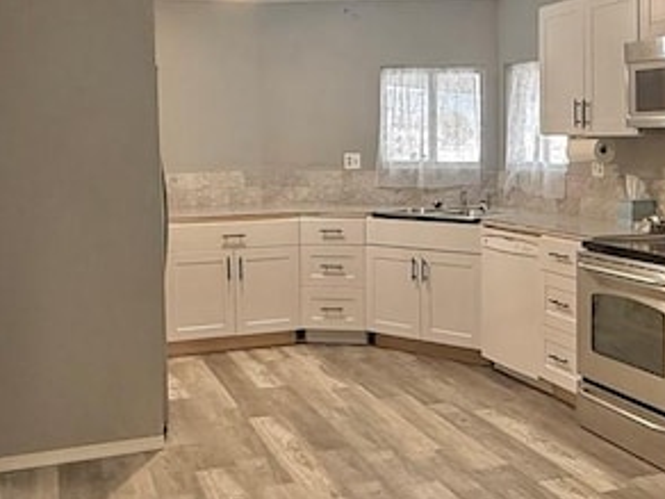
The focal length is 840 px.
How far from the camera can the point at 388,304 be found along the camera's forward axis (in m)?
5.37

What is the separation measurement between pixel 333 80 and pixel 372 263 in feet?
4.74

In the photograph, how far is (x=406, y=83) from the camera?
232 inches

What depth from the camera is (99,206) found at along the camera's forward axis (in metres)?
3.67

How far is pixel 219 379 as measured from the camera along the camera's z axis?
4.86 m

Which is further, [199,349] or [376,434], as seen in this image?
[199,349]

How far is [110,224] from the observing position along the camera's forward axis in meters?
3.69

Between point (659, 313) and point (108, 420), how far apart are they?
7.88ft

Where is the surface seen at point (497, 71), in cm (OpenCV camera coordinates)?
(117, -126, 579)

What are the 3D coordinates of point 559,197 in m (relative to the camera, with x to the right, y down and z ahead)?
(1.43, -0.34, 5.22)

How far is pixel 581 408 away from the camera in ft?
13.0

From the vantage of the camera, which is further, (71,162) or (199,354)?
(199,354)

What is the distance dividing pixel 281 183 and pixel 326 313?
111 cm

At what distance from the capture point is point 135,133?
145 inches

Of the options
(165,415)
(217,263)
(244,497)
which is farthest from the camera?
(217,263)

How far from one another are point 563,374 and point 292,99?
2.86m

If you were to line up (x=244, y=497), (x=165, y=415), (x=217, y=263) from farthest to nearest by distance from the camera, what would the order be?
(x=217, y=263), (x=165, y=415), (x=244, y=497)

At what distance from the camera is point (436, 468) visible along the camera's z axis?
354cm

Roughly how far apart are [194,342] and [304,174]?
4.89 feet

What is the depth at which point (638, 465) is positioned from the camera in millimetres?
3525

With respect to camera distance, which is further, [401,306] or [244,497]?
[401,306]

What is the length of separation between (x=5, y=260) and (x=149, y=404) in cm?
89

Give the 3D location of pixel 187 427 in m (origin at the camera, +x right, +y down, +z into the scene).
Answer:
(-0.68, 0.83, 4.08)
